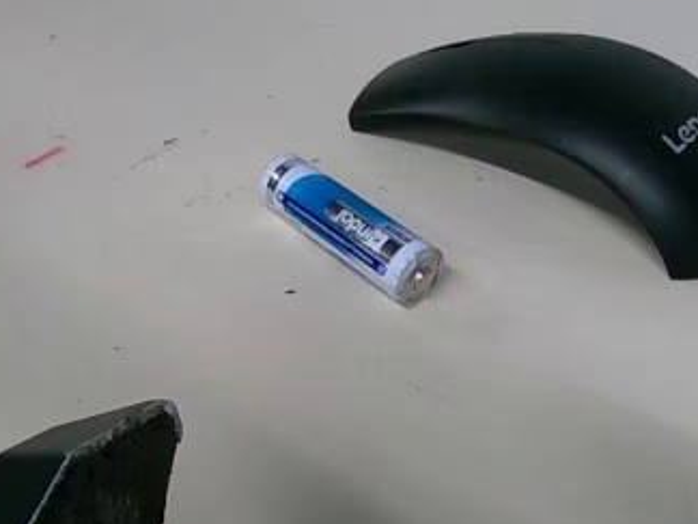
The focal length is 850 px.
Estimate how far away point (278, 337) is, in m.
0.170
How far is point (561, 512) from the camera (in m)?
0.139
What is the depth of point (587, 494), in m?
0.141
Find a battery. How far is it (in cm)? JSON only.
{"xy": [337, 218], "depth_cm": 18.7}
